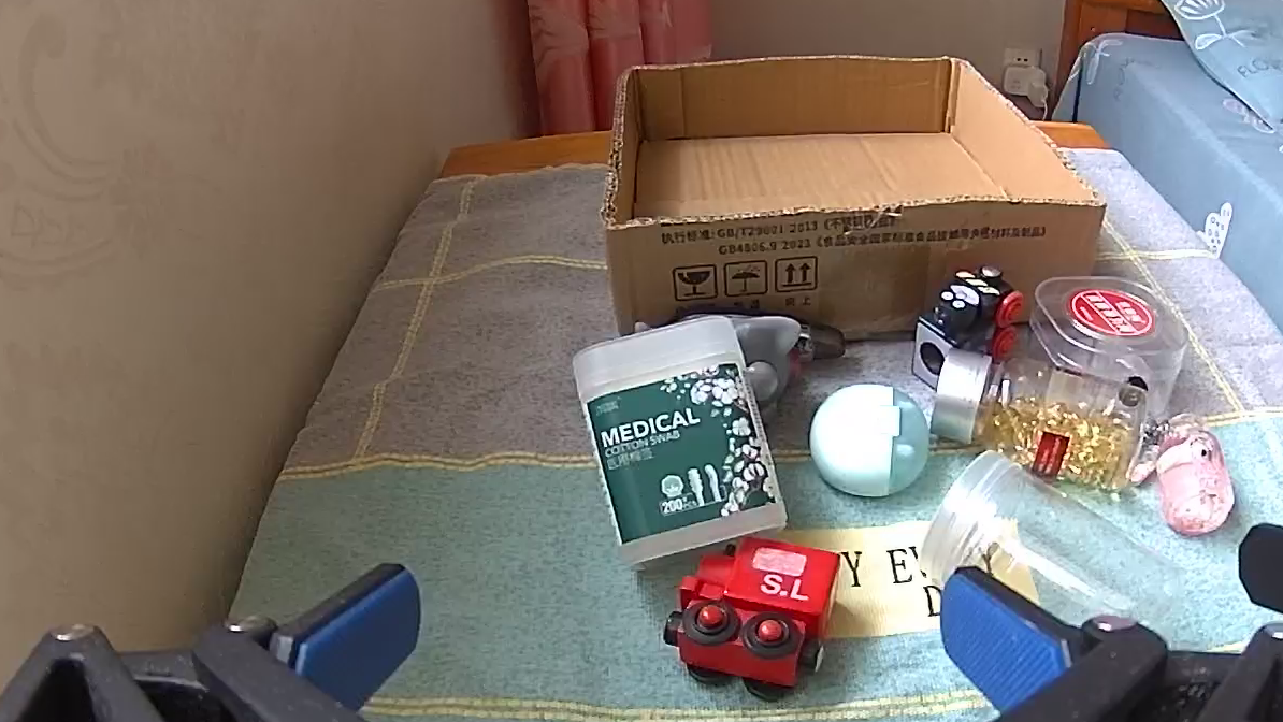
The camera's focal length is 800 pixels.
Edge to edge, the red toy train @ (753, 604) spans 2 in.
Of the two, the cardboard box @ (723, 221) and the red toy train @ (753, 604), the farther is the cardboard box.
